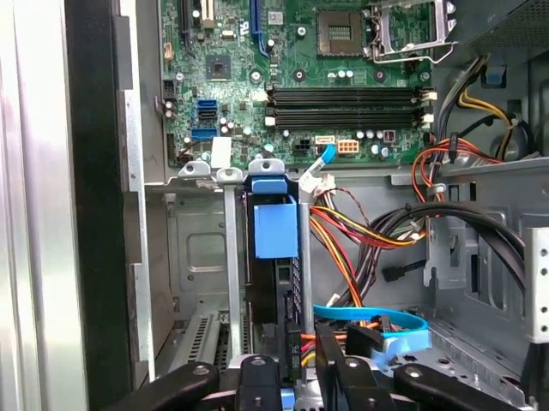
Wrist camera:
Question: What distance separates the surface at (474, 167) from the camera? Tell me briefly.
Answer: The camera is 25.5 cm from the surface at (474, 167).

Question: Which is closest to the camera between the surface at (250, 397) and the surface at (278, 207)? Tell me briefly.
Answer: The surface at (250, 397) is the nearer one.

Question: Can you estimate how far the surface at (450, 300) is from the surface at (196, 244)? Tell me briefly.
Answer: About 23.6 cm.

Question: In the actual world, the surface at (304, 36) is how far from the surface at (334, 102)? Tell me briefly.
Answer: 6.6 cm or so.

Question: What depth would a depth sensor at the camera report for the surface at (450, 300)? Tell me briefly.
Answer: About 30.1 cm.

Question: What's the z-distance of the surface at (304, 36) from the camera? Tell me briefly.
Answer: Around 30.2 cm.

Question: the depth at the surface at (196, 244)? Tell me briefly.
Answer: Close to 31.3 cm.

